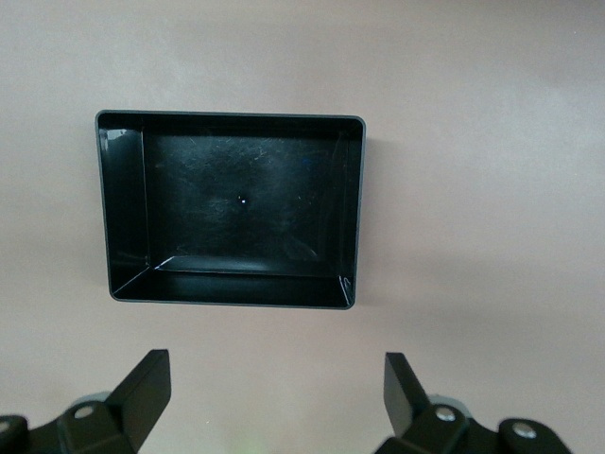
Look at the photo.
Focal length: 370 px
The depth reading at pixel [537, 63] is 49.7 cm.
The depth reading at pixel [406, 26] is 49.3 cm.
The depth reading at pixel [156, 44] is 50.6 cm.
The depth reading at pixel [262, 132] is 52.5 cm.
